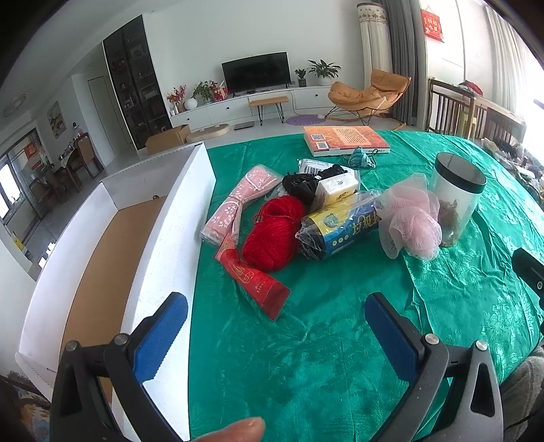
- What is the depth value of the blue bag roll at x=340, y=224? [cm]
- Approximately 23.4 cm
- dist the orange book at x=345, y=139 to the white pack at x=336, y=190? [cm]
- Approximately 30.4 cm
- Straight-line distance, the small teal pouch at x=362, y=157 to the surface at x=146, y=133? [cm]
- Approximately 344.9 cm
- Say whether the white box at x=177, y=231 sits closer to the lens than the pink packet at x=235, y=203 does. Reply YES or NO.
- YES
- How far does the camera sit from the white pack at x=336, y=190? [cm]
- Approximately 25.9 cm
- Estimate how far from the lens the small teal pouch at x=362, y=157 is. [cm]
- Approximately 39.8 cm
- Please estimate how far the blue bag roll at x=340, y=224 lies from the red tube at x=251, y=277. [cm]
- Approximately 11.9 cm
